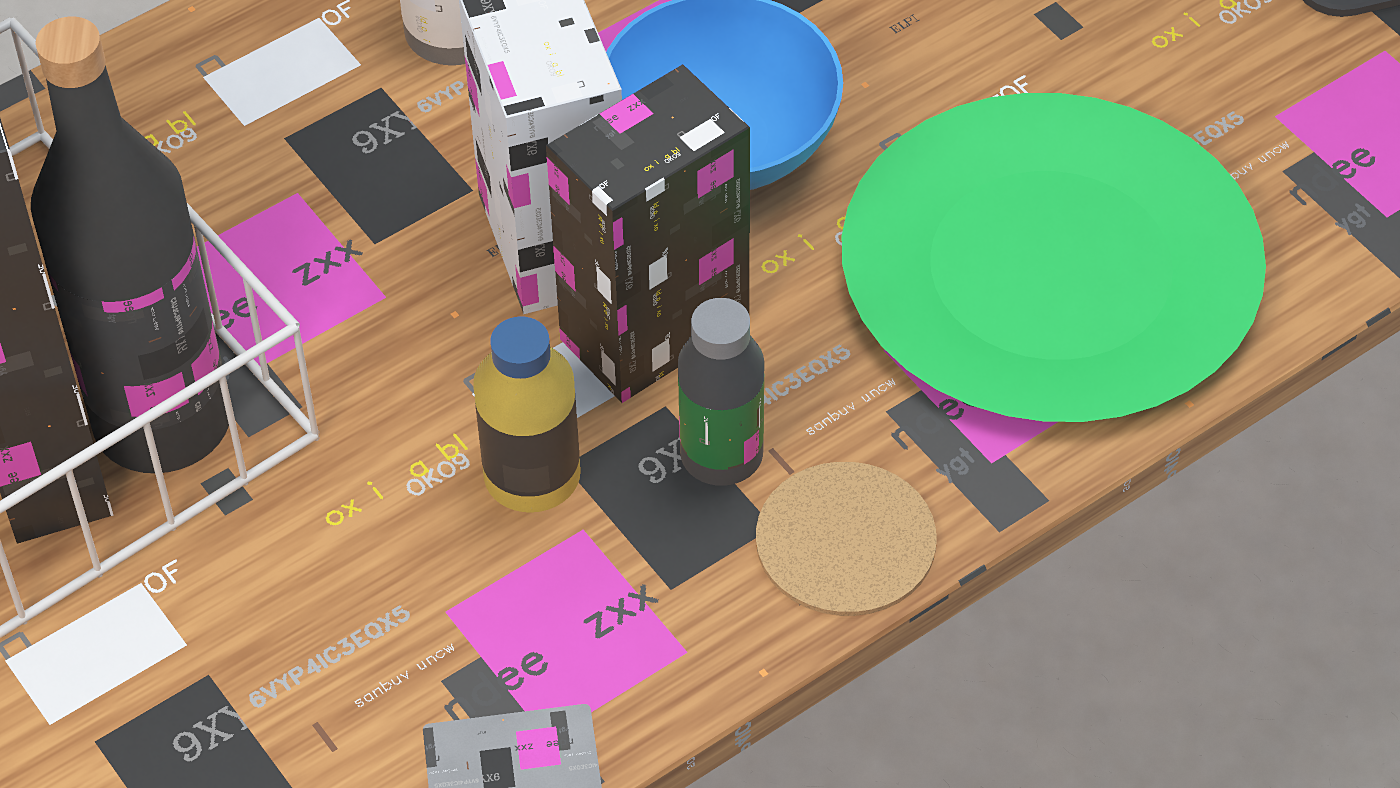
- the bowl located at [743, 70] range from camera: 1.9 metres.
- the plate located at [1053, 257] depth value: 1.8 metres.
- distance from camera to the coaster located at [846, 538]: 1.7 metres.
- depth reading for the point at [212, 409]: 1.7 metres.
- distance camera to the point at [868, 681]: 2.6 metres.
